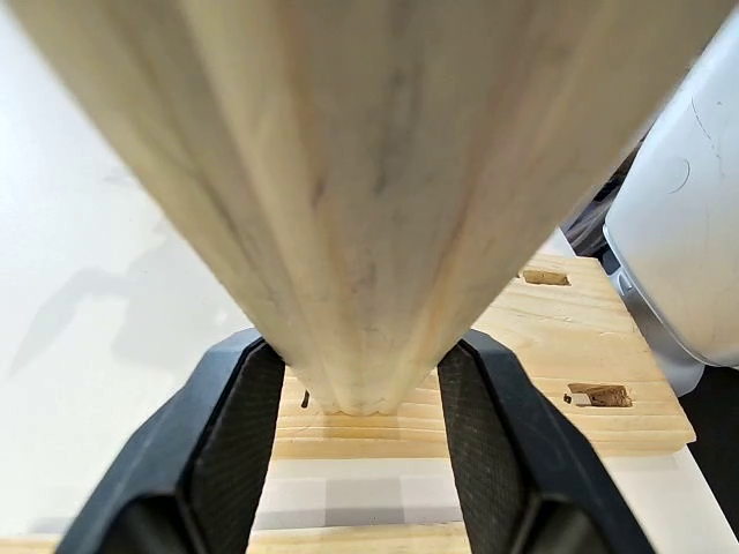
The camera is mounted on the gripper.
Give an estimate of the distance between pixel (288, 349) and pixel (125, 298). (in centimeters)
18 centimeters

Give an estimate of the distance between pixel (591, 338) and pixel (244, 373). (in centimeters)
21 centimeters

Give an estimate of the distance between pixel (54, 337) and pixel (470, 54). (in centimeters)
23 centimeters

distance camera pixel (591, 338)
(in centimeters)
21 centimeters

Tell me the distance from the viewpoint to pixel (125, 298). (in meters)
0.20 meters

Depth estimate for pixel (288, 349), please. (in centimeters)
8 centimeters

